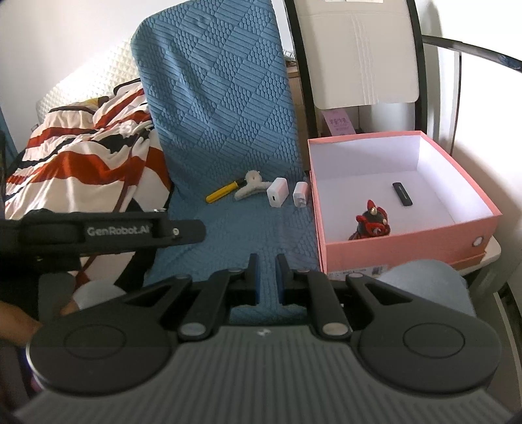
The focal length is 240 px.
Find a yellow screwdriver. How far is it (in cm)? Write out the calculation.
Position in the image: (240, 183)
Opposite edges: (205, 201), (245, 180)
Apparent size = sqrt((245 - 205)^2 + (201 - 180)^2) = 45 px
Actual size ≈ 12.2 cm
Depth = focal length * actual size / apparent size = 240 * 12.2 / 45 = 65.1 cm
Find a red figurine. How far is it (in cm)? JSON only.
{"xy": [372, 221], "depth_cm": 35.9}
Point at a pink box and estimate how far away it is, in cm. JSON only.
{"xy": [358, 168], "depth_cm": 59.0}
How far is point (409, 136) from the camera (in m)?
0.518
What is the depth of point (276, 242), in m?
0.484
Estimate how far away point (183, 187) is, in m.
0.639
